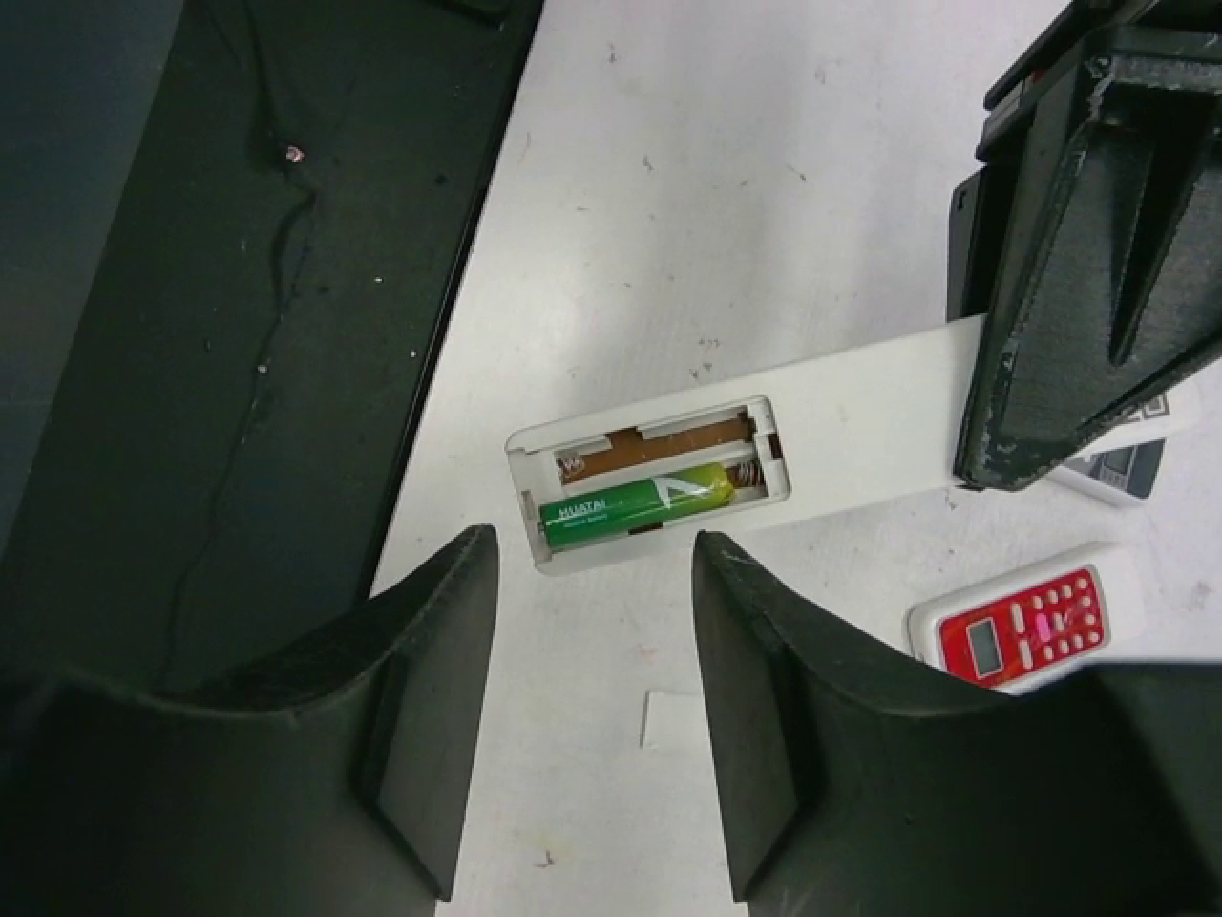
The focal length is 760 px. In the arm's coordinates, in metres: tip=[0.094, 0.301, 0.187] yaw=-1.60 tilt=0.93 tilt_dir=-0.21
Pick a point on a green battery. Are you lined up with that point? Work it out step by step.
Green battery: pixel (663, 497)
Spot straight below the gripper: (570, 541)
Offset right in the image ~ 0.020 m
Offset up in the image ~ 0.011 m
Image right, in the arm's axes = (cos(yaw), sin(yaw)) = (cos(-1.60), sin(-1.60)) = (-0.029, -1.000)
Image up, in the arm's axes = (-sin(yaw), cos(yaw)) = (1.000, -0.029)
Move = offset right * image right + offset up * image up = 0.020 * (-0.029, -1.000) + 0.011 * (1.000, -0.029) = (0.010, -0.020) m
New position = tip + move = (0.094, 0.301) + (0.010, -0.020) = (0.104, 0.281) m
Distance to move = sqrt(0.010**2 + (-0.020)**2) = 0.022 m
Lined up (within 0.02 m)? 0.022 >= 0.02, so no
